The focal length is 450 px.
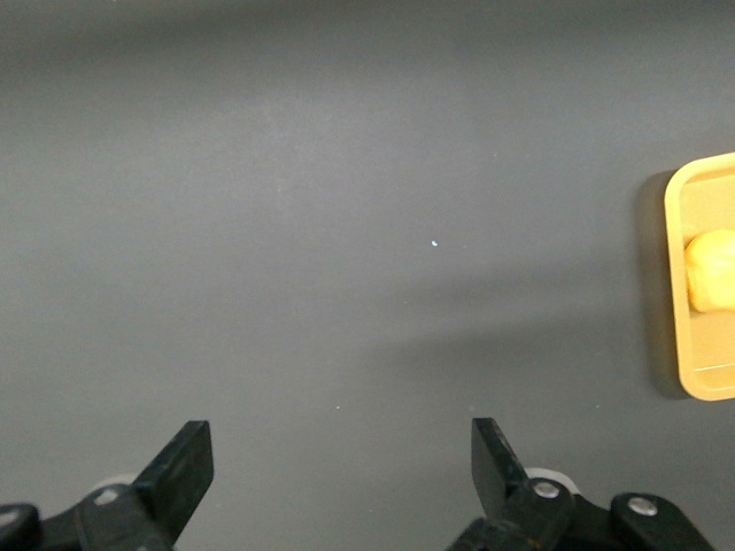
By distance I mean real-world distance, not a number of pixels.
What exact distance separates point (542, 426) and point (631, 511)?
1.562ft

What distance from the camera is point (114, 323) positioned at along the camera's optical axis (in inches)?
20.70

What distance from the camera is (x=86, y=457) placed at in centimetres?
56.0

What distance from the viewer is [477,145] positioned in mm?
475

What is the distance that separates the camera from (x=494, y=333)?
0.512 metres

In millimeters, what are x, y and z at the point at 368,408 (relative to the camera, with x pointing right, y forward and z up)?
(-4, 534, -153)

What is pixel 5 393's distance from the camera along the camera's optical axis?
1.798 ft

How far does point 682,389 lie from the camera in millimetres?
515

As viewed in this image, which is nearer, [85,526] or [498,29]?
[85,526]

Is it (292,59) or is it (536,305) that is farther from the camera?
(536,305)

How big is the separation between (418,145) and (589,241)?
0.216 m

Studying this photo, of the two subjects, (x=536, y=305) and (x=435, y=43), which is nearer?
(x=435, y=43)

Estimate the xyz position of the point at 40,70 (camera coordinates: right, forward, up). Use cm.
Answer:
(-35.6, 47.7, 22.7)

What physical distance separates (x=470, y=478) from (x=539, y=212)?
32.9 cm

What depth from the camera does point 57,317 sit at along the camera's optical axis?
20.74 inches

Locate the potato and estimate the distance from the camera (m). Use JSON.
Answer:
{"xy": [712, 268], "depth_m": 0.443}

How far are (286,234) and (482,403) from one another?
0.303m

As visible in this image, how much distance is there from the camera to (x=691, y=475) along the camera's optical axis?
0.534 metres
